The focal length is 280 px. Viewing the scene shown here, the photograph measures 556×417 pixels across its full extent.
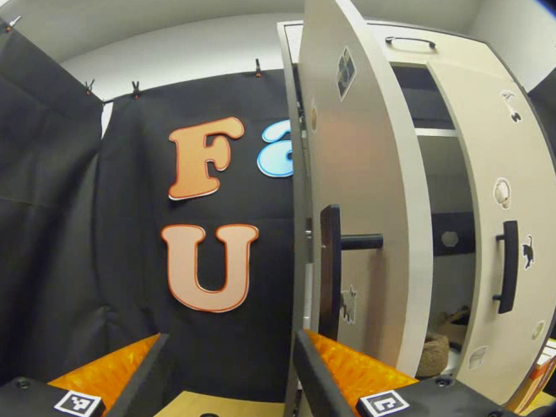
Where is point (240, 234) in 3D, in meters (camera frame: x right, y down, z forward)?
(-0.115, 0.090, 0.819)

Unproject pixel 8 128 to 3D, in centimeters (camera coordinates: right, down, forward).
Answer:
(-73.0, -27.0, 43.3)

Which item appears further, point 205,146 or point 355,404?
point 205,146

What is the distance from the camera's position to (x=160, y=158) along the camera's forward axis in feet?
2.980

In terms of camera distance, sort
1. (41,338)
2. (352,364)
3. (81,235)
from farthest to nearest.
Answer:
(81,235), (41,338), (352,364)

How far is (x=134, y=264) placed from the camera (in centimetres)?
84.4

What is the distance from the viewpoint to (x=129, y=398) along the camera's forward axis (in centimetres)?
6.2

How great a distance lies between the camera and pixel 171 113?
0.948 meters

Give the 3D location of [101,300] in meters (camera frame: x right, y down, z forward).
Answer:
(-0.585, 0.361, 0.723)

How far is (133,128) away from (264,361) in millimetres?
1115

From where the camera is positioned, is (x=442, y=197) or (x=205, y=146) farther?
(x=205, y=146)

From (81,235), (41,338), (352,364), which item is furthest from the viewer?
(81,235)

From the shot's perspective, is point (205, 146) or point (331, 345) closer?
point (331, 345)

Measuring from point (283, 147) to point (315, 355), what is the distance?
817 mm

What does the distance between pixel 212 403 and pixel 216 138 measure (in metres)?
1.072

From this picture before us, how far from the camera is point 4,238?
0.423 meters

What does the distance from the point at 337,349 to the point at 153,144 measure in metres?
1.012

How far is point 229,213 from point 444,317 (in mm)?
691

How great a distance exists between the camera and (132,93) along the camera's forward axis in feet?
3.227

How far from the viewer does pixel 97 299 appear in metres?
0.710

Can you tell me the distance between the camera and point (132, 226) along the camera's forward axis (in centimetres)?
86.7

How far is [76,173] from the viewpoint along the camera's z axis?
2.411 ft

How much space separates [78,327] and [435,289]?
106.3 centimetres
